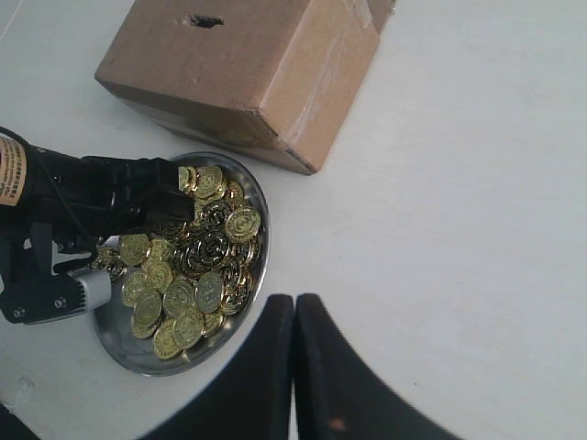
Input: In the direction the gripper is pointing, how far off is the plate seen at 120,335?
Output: The plate seen at 120,335: 246mm.
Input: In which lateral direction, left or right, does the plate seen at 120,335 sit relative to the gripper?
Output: From what I can see, left.
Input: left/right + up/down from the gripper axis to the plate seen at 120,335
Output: It's 153mm left and 185mm down in the gripper's frame.
